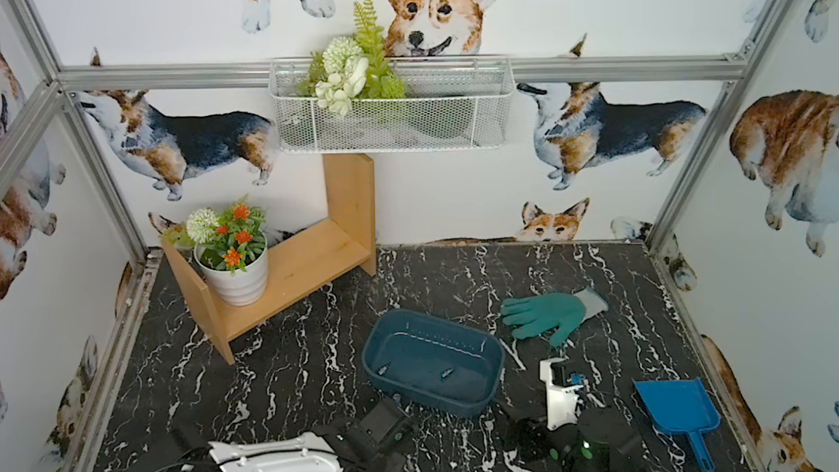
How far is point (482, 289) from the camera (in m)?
1.169
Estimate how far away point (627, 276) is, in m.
1.194
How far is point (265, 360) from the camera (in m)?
1.054
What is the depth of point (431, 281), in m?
1.186
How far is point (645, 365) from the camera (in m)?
1.040
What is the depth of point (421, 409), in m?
0.980
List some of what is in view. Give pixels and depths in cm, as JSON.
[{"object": "teal plastic storage box", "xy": [436, 363], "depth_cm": 105.3}, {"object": "white pot with flowers", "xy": [230, 248], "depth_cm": 94.1}, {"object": "wooden shelf", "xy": [303, 264], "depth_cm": 113.8}, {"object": "green work glove", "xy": [530, 316], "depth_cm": 109.8}, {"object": "blue plastic dustpan", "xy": [677, 406], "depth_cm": 97.8}]
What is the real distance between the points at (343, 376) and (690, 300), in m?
0.772
